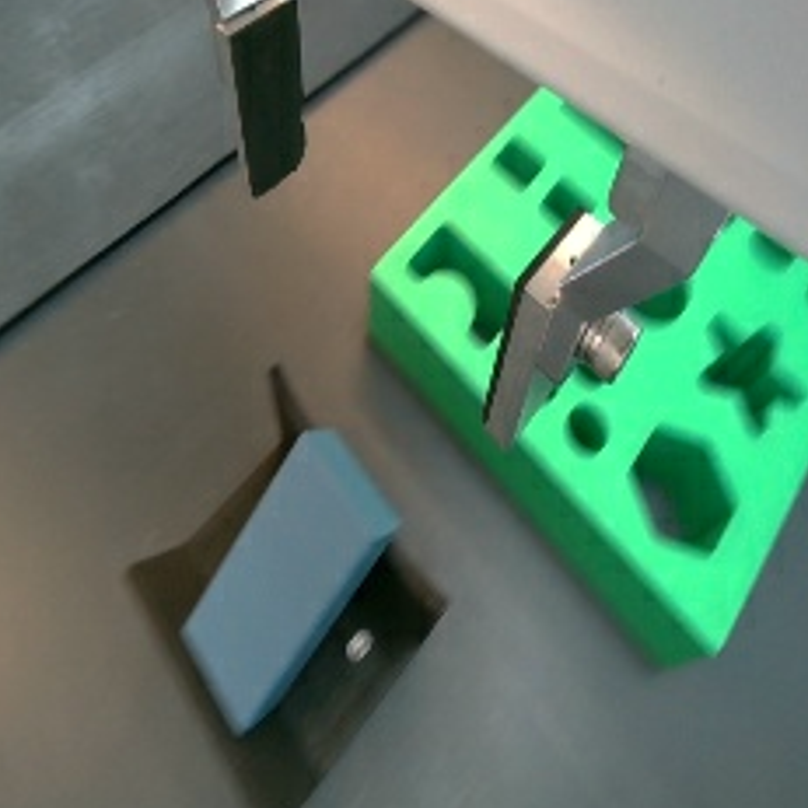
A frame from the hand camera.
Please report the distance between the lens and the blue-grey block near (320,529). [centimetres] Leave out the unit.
23.7
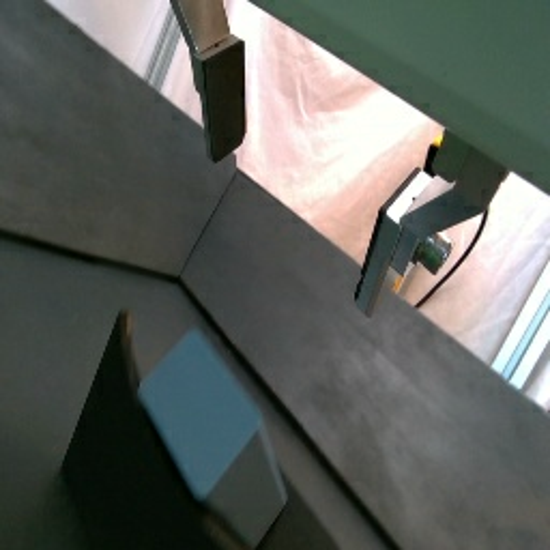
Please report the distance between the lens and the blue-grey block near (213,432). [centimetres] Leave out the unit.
13.2
